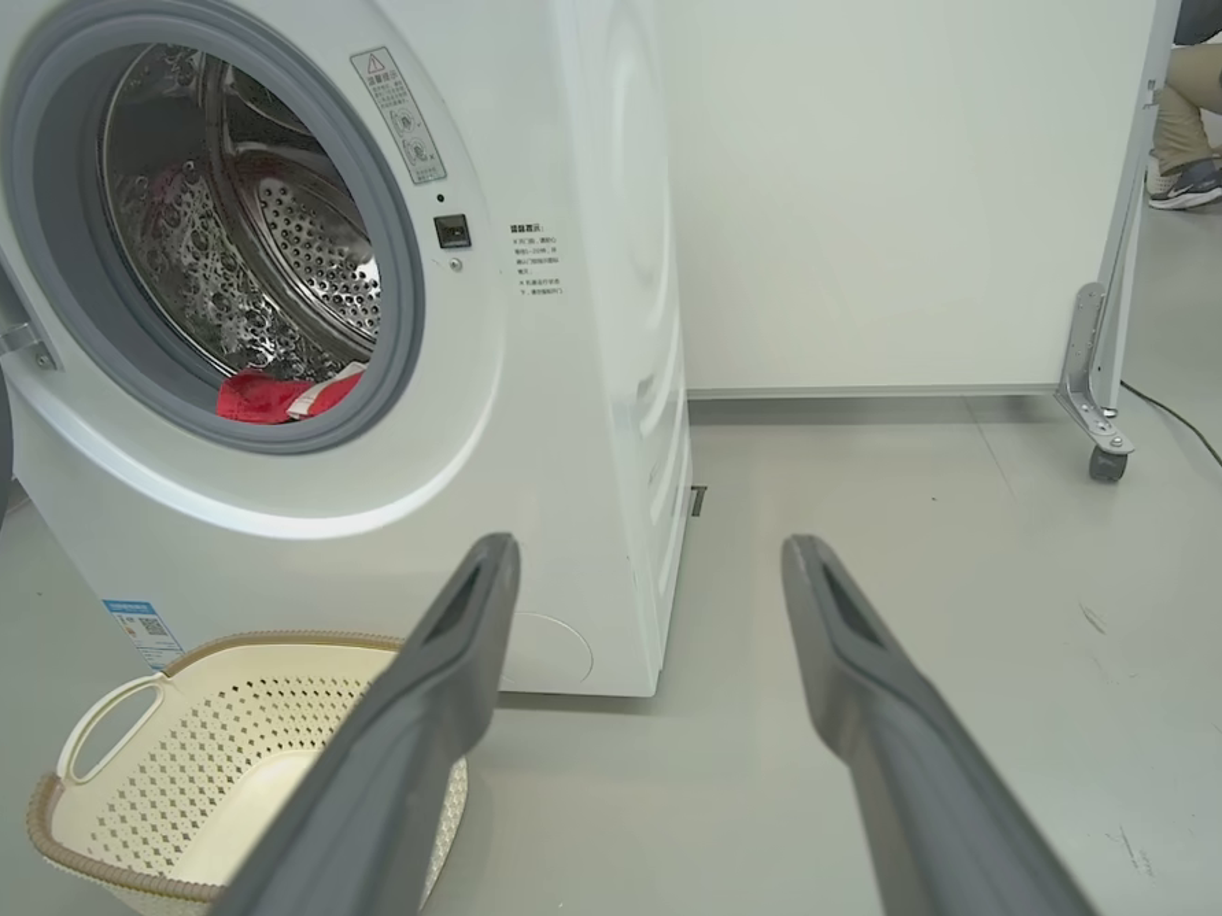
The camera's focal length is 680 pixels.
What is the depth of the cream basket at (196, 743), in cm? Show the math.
Real size ≈ 21.1 cm
Edges: (94, 882), (277, 633)
Apparent size = sqrt((277 - 94)^2 + (882 - 633)^2) = 309 px
Distance from the camera = focal length * real size / apparent size = 680 * 21.1 / 309 = 46.4 cm
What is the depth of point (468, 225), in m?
0.404
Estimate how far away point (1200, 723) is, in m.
0.550
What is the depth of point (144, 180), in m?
0.537
